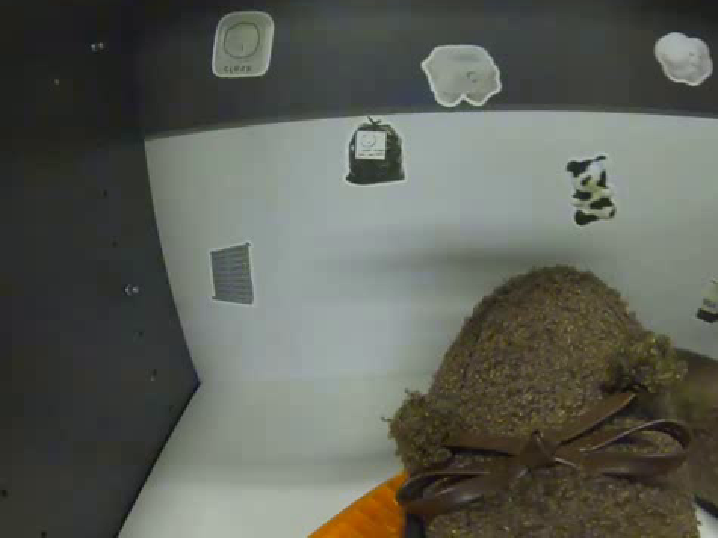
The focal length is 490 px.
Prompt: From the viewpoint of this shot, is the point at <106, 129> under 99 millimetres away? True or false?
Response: False

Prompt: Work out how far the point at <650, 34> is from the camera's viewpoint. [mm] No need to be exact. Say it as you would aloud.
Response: Two hundred forty-one millimetres

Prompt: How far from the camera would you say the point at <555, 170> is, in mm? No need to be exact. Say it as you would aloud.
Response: Two hundred eighty-three millimetres

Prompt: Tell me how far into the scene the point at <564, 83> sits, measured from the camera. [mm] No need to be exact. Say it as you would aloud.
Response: Two hundred sixty-one millimetres

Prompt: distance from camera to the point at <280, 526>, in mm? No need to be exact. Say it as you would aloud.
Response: Two hundred one millimetres

